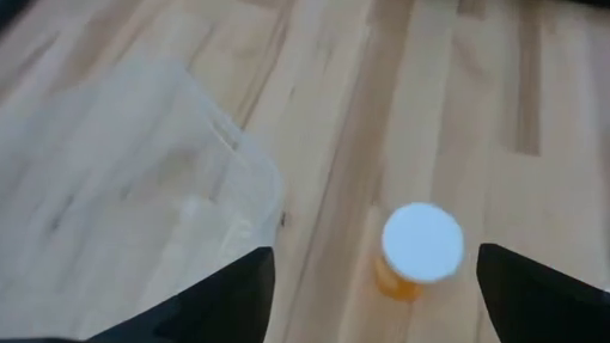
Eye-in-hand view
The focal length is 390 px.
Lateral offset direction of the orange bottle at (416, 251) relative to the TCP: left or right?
Right!
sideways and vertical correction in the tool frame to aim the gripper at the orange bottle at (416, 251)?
The gripper should go 32 mm to the right and 45 mm down.
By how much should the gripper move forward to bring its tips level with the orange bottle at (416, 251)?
Around 91 mm to go.
